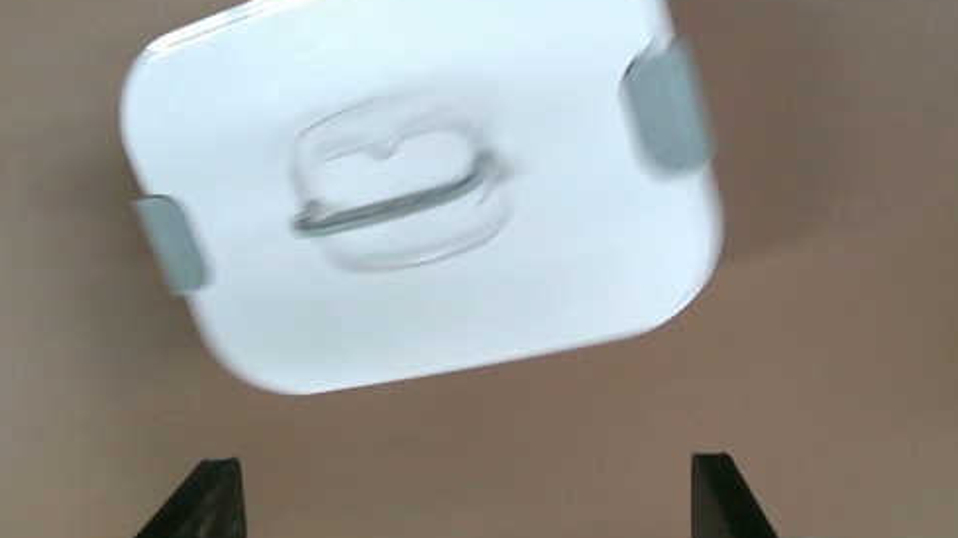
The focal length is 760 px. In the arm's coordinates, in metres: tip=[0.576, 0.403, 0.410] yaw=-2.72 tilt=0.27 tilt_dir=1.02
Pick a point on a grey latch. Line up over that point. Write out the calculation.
Grey latch: at (660, 83)
Going straight down, the gripper lands at: (602, 176)
Offset right in the picture ~ 0.029 m
Offset up in the picture ~ 0.050 m
Picture right, in the arm's axes = (cos(yaw), sin(yaw)) = (cos(-2.72), sin(-2.72)) = (-0.912, -0.409)
Picture up, in the arm's axes = (-sin(yaw), cos(yaw)) = (0.409, -0.912)
Move = offset right * picture right + offset up * picture up = 0.029 * (-0.912, -0.409) + 0.050 * (0.409, -0.912) = (-0.006, -0.057) m
Goal = tip + move = (0.576, 0.403) + (-0.006, -0.057) = (0.570, 0.346) m
Length of the move = sqrt((-0.006)**2 + (-0.057)**2) = 0.057 m
Already lined up (within 0.02 m)? 0.057 >= 0.02, so no
